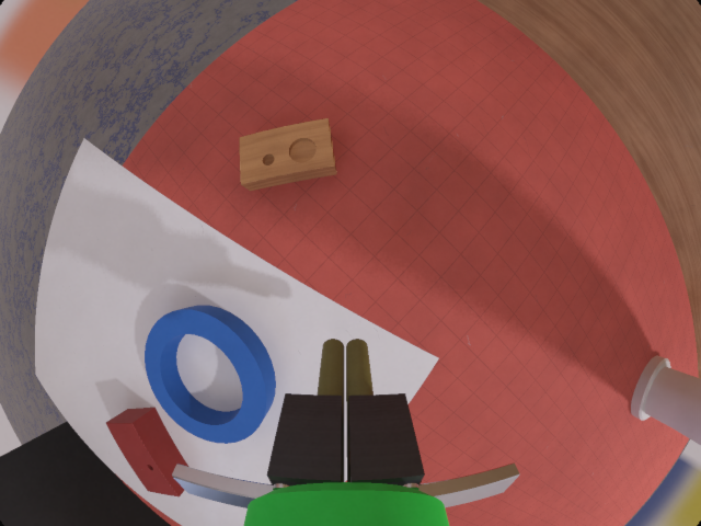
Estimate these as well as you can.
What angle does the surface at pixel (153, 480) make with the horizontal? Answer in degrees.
About 0°
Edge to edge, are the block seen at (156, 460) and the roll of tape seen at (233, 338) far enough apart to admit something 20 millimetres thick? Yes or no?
Yes
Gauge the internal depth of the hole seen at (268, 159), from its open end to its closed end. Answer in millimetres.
About 5 millimetres
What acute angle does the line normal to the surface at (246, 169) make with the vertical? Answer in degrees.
About 0°
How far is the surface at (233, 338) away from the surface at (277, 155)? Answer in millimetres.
About 128 millimetres
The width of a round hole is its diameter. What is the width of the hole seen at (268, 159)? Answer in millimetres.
About 9 millimetres
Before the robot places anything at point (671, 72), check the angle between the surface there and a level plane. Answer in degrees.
About 90°
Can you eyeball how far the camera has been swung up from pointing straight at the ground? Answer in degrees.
About 1°
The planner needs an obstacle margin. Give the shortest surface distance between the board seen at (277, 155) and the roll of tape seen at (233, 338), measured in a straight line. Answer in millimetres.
About 92 millimetres
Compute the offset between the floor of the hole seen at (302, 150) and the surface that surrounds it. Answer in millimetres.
About 5 millimetres
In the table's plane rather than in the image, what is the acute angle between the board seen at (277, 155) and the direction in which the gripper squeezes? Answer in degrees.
About 8°
